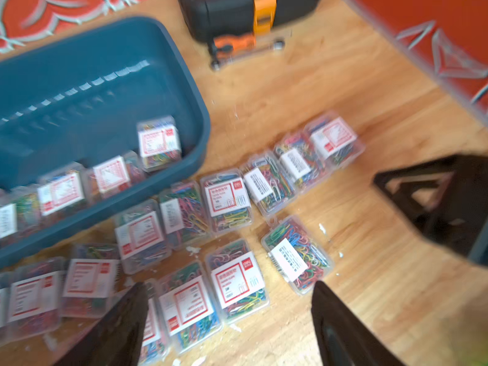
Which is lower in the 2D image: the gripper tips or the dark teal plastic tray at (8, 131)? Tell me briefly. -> In the 2D image, the gripper tips appear lower than the dark teal plastic tray at (8, 131).
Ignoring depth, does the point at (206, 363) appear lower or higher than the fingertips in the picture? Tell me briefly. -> The point at (206, 363) is lower in the picture.
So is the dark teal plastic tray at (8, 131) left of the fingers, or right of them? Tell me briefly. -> From what I can see, left.
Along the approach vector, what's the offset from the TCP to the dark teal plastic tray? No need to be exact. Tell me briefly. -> Estimated 247 mm.
